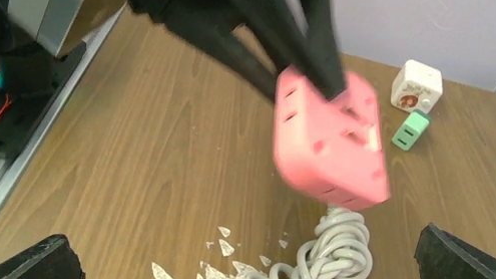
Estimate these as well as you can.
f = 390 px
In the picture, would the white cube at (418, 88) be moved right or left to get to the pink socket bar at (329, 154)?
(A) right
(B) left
(B)

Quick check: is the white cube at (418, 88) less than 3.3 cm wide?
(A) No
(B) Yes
(A)

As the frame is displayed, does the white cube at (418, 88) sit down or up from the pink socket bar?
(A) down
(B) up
(B)

